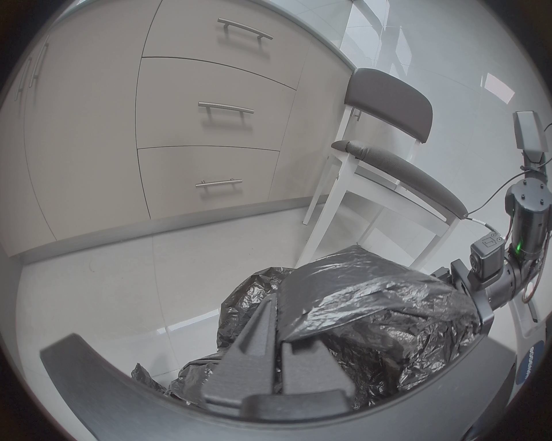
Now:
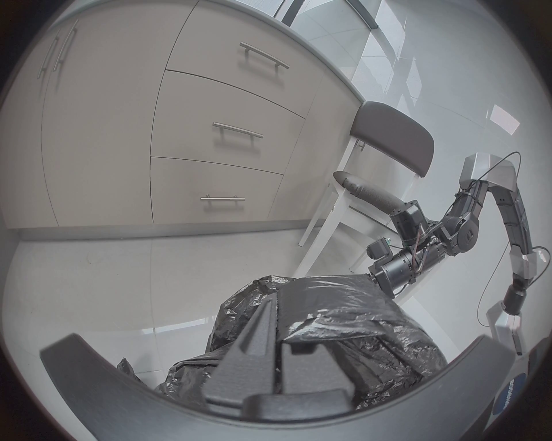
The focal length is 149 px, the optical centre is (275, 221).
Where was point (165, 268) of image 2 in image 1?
[169, 264]
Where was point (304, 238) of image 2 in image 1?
[307, 216]
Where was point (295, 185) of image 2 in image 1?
[292, 161]
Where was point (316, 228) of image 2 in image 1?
[319, 205]
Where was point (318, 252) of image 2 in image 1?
[326, 225]
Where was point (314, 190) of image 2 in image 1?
[313, 165]
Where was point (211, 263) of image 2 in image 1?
[215, 251]
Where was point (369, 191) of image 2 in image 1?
[375, 153]
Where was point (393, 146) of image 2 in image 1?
[391, 112]
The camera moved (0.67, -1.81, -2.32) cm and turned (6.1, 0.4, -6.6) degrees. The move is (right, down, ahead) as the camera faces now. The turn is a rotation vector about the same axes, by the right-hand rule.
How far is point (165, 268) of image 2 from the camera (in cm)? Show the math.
In image 1: (169, 264)
Lens distortion: too large to triangulate
Depth: about 41.4 cm
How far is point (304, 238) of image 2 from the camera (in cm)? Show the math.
In image 1: (307, 216)
Lens distortion: small
Without the rotation = (307, 216) rotated by (-6.1, -0.4, 6.6) degrees = (305, 236)
Disparity in y = 236 - 238 = -2 px, too small to triangulate
Depth: about 77.9 cm
